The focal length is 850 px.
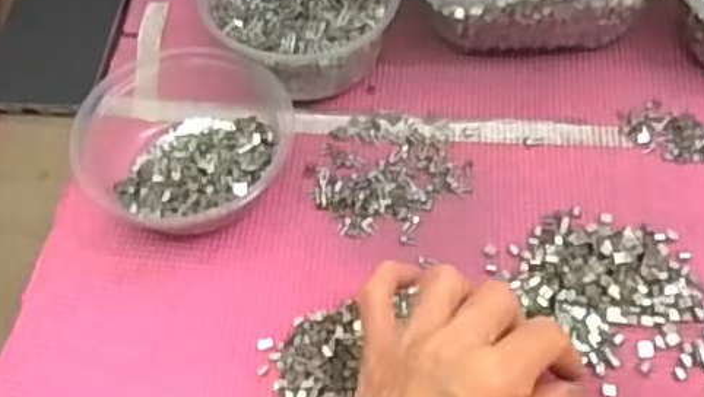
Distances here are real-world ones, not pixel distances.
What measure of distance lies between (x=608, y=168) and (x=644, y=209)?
0.103ft

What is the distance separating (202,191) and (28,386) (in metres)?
0.126

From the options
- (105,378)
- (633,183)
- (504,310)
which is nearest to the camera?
(504,310)

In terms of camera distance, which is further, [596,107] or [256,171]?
[596,107]

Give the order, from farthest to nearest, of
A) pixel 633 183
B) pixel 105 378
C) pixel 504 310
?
1. pixel 633 183
2. pixel 105 378
3. pixel 504 310

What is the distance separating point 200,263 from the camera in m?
0.453

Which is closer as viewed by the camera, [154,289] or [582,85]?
[154,289]

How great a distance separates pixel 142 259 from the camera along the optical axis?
45.4 centimetres

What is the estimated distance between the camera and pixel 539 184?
467 millimetres

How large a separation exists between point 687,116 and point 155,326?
12.41 inches

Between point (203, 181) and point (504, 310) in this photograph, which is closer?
point (504, 310)

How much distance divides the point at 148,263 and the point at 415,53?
0.205 m

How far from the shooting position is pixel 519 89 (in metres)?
0.507

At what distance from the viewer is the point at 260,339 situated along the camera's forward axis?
426 millimetres

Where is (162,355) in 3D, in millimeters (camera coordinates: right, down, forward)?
(-94, 78, 426)

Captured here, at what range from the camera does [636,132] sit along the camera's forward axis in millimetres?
479

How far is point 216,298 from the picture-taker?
441mm

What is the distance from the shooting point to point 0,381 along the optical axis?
42.0 centimetres

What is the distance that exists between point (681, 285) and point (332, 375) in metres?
0.180

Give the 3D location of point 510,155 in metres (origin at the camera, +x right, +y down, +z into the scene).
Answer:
(0.090, -0.024, 0.479)

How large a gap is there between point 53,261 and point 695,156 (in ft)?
1.162

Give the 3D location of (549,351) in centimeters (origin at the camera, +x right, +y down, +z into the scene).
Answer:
(8.2, 6.3, 35.3)

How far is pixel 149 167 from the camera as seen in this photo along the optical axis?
0.476 meters
